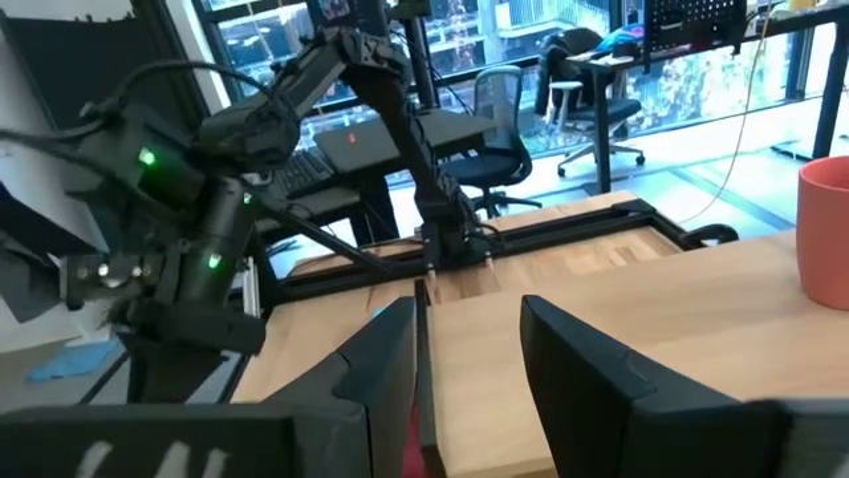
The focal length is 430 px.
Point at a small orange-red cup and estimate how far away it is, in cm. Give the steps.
Location: (824, 174)
Opposite edges: (822, 159), (822, 303)
Apparent size = 303 - 159 = 144 px
Real size ~ 11.3 cm
Depth = focal length * real size / apparent size = 430 * 11.3 / 144 = 33.7 cm
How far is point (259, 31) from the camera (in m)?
3.492
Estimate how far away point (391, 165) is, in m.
1.149
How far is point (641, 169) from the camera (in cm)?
348.5
